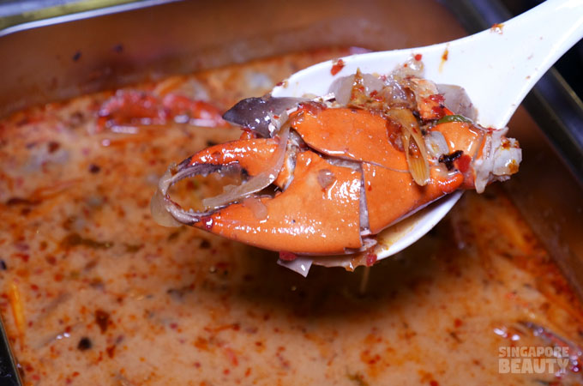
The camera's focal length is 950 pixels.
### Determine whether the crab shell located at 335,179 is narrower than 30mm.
No.

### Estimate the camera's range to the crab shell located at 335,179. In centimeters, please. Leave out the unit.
29.7

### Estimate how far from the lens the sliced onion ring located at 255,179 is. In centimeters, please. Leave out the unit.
29.9

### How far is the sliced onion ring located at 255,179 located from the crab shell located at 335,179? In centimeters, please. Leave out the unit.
2.5

